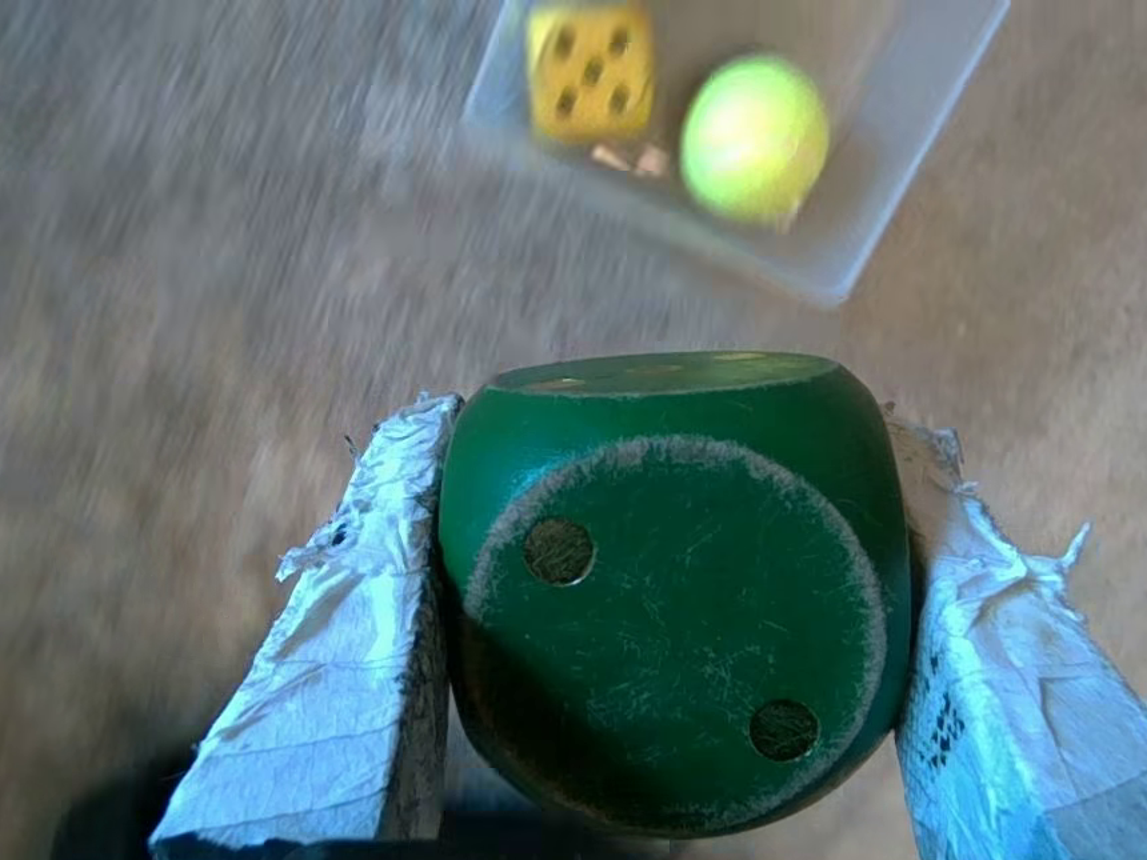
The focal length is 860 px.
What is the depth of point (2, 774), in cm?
54.3
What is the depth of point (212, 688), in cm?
52.5
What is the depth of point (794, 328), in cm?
45.5
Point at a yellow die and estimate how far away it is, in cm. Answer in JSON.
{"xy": [587, 42], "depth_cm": 34.2}
